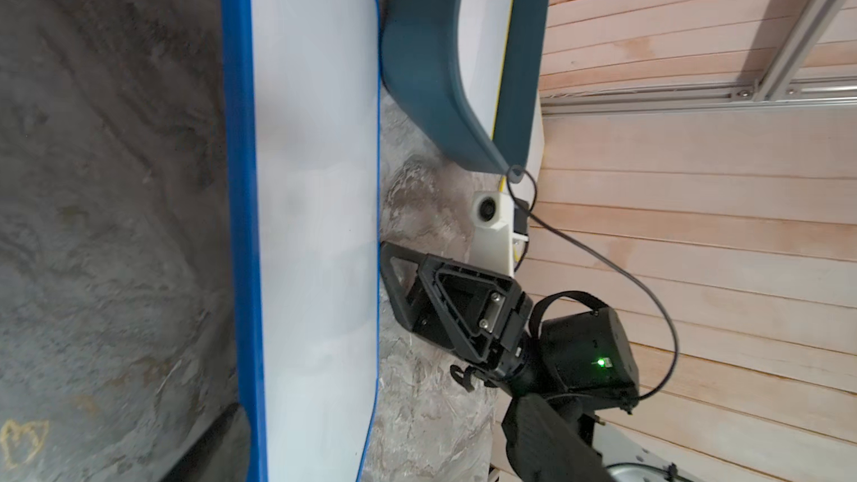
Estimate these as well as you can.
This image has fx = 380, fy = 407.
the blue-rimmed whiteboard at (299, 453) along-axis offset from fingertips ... 2.8 cm.
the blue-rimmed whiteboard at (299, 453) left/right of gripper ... Left.
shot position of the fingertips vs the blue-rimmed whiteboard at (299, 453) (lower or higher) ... Higher.
